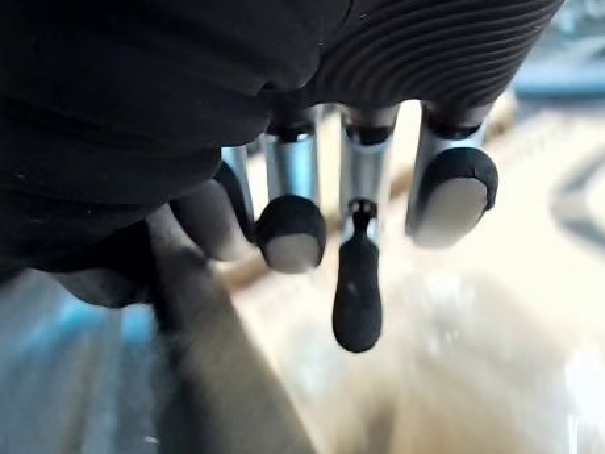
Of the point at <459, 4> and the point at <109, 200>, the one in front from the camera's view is the point at <459, 4>.
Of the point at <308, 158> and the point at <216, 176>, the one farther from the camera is the point at <308, 158>.
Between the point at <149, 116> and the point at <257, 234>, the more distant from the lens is the point at <257, 234>.
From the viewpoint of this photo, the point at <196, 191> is 9.9 cm away.
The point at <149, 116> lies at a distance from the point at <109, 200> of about 2.1 cm.
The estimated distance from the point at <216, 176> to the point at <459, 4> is 6.6 cm.
